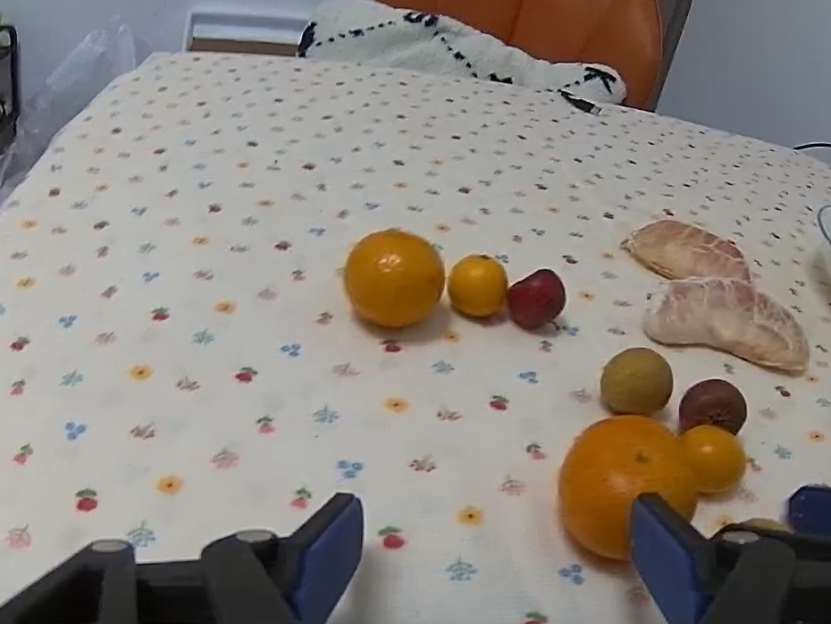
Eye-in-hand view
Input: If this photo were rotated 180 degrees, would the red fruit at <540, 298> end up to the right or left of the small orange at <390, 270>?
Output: left
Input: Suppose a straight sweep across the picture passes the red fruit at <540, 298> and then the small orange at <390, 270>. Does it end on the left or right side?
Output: left
